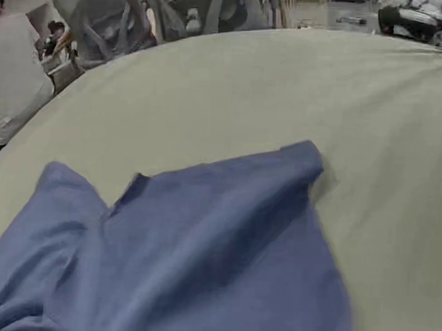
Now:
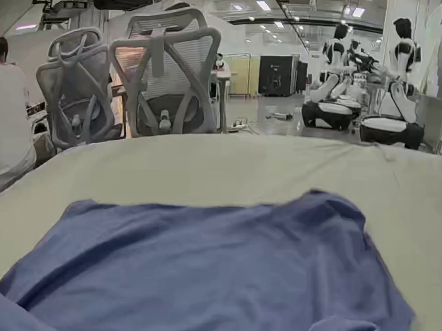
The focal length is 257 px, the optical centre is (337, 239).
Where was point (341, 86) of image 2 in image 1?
out of view
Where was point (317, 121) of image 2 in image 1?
[395, 29]
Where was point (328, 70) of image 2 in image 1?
out of view
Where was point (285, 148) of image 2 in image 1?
[354, 46]
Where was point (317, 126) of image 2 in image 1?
[396, 34]
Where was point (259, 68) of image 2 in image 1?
out of view
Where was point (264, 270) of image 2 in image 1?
out of view
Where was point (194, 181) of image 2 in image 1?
[186, 102]
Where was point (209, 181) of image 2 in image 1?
[208, 101]
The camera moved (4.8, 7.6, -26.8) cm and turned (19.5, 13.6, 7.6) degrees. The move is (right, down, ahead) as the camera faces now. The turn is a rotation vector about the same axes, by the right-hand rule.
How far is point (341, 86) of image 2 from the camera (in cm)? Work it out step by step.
Match in image 1: out of view, so can't triangulate
Estimated depth ≈ 324.9 cm
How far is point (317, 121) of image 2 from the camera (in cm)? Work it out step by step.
Match in image 1: (395, 29)
Lens distortion: too large to triangulate
Estimated depth ≈ 332.4 cm
